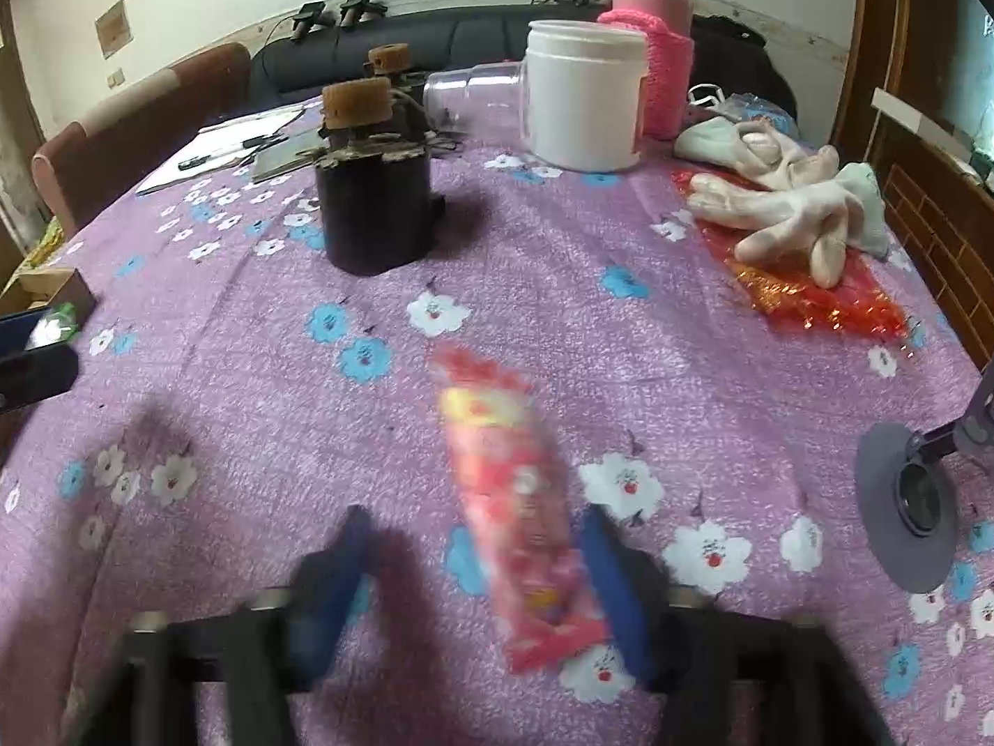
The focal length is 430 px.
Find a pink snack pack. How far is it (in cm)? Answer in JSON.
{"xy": [508, 477], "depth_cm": 12.7}
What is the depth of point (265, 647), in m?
0.062
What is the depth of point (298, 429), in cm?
15.3
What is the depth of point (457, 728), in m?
0.092
